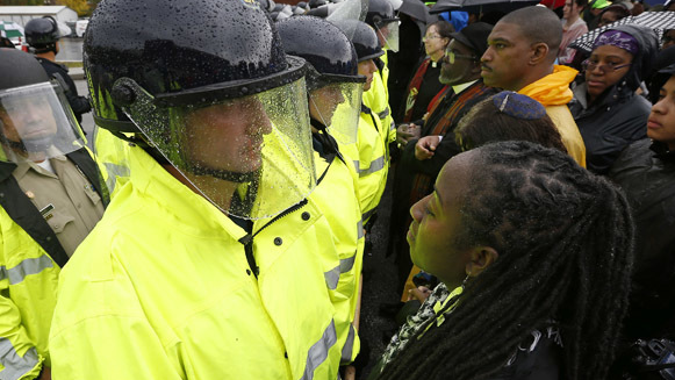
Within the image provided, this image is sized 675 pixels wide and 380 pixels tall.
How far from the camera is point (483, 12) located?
19.6 ft

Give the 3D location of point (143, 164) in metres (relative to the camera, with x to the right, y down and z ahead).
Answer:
(-0.56, -0.07, 1.12)

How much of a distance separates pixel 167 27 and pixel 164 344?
84 cm

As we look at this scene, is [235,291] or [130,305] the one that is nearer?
[130,305]

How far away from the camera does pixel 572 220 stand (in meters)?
1.09

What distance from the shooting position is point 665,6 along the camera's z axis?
7268 millimetres

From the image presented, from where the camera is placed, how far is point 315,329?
1.48 metres

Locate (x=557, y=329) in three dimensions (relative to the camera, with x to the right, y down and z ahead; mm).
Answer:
(606, 385, 1123)

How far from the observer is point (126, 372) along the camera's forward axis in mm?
937

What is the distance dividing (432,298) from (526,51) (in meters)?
2.06

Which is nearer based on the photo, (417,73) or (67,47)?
(417,73)

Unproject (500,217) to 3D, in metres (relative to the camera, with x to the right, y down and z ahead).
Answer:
(0.46, 0.08, 1.13)

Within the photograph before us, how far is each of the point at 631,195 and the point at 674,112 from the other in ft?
1.61

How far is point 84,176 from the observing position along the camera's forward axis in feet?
7.20

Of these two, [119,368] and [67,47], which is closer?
[119,368]

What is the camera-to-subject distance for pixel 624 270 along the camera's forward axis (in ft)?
3.61

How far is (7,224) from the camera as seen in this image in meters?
1.74

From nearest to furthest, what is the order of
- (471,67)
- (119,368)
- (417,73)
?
(119,368)
(471,67)
(417,73)

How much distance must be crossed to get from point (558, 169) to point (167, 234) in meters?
1.14

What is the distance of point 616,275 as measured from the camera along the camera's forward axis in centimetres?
110

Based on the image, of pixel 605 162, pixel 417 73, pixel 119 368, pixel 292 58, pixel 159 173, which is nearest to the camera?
pixel 119 368

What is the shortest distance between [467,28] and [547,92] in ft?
4.66

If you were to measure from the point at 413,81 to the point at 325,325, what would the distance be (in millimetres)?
4238
